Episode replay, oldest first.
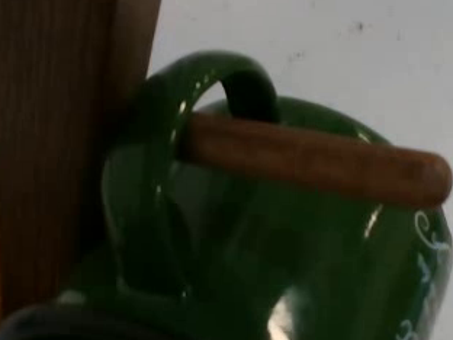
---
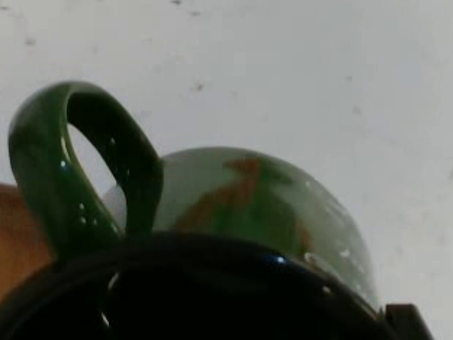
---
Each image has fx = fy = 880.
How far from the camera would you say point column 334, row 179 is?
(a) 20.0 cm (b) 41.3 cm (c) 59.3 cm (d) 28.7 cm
b

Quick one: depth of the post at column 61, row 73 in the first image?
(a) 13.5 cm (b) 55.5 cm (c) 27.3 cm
a

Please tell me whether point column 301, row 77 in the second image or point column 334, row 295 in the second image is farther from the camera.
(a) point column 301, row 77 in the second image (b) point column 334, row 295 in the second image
a

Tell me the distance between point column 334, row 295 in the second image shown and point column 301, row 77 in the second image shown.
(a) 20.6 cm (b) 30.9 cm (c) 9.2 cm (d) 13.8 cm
b

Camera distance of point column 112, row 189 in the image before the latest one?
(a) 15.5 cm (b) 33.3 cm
a

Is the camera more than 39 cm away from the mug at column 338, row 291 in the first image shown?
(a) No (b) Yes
a

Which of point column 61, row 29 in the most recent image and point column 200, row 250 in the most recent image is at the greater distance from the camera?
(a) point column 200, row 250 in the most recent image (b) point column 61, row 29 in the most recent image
b

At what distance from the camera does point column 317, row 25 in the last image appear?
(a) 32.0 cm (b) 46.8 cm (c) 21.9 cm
b

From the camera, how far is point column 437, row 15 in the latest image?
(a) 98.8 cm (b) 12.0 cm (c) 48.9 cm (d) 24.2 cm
c

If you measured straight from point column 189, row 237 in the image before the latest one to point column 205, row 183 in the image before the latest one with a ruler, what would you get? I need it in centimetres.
1.2 cm.

